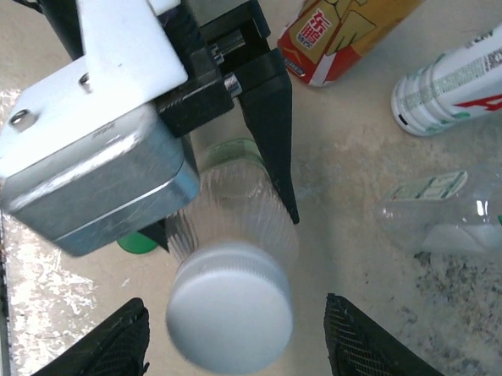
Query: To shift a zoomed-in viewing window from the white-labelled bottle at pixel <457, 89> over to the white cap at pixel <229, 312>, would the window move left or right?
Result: left
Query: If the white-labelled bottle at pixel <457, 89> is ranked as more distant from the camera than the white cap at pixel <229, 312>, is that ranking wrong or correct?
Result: correct
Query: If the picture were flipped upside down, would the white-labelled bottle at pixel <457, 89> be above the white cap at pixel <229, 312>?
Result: no
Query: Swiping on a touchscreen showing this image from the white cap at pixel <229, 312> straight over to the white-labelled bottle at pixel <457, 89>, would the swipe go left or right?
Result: right
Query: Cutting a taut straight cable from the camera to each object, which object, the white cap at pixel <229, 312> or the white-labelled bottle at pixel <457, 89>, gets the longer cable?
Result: the white-labelled bottle
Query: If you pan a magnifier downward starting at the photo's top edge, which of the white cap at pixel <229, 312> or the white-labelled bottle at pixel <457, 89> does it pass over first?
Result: the white-labelled bottle
